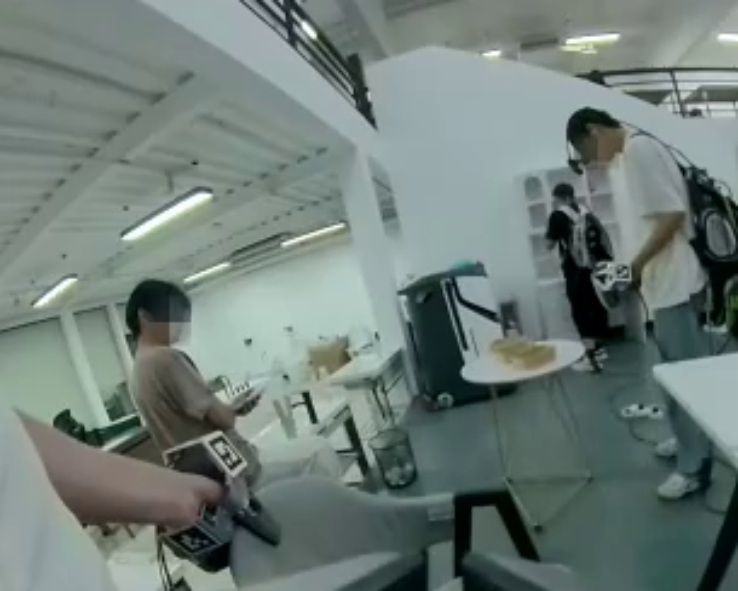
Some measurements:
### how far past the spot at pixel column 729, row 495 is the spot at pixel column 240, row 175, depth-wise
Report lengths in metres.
Estimated 3.07 meters.

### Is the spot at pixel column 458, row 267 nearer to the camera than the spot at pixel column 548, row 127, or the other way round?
The spot at pixel column 458, row 267 is the nearer one.

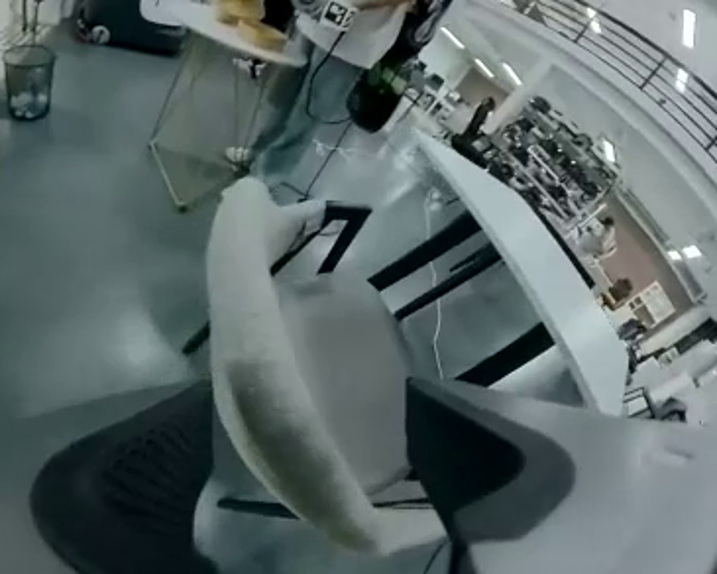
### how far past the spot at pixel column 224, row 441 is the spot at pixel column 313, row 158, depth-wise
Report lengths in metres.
Estimated 1.13 meters.

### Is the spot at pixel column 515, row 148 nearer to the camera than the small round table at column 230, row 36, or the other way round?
The small round table at column 230, row 36 is the nearer one.

